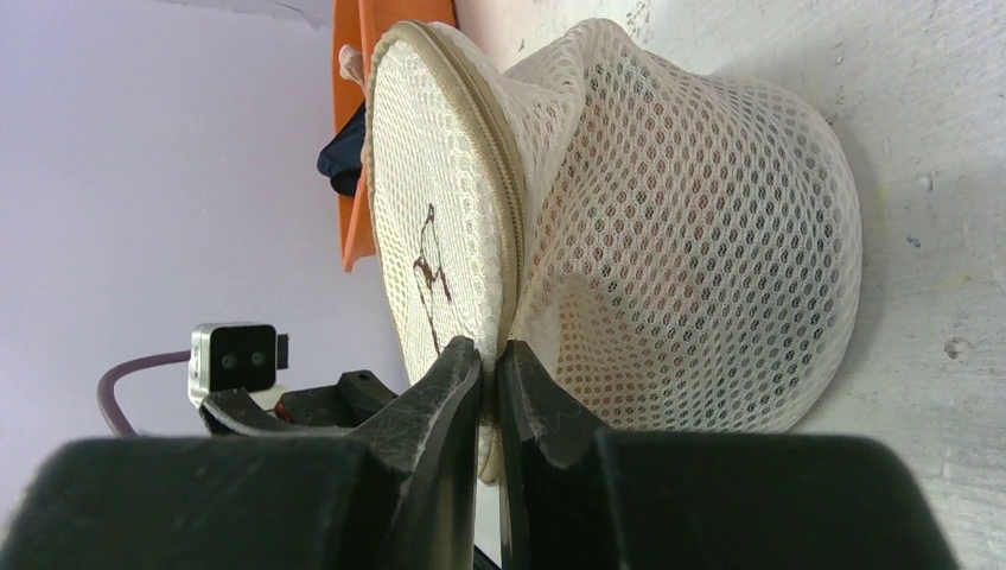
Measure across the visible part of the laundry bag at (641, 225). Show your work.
Actual span ≈ 17.8 cm
Edge pixels: (373, 225), (859, 225)
Span in the image = 859 - 373 = 486 px
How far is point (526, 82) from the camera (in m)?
0.15
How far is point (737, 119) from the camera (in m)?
0.15
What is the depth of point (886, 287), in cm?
15.4
